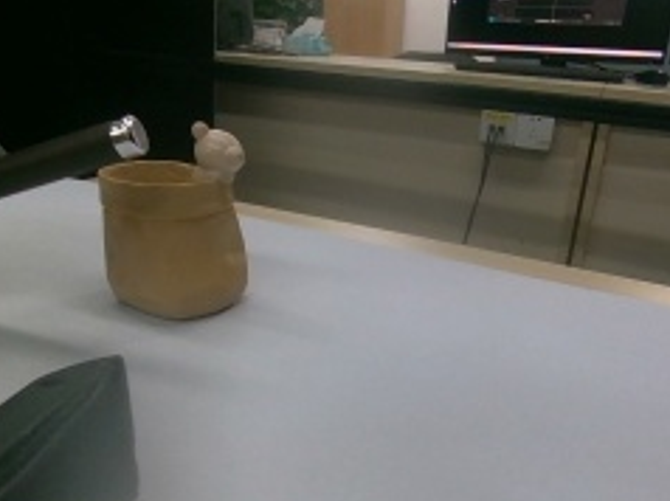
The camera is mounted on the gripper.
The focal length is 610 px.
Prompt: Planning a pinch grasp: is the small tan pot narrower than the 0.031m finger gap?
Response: Nope.

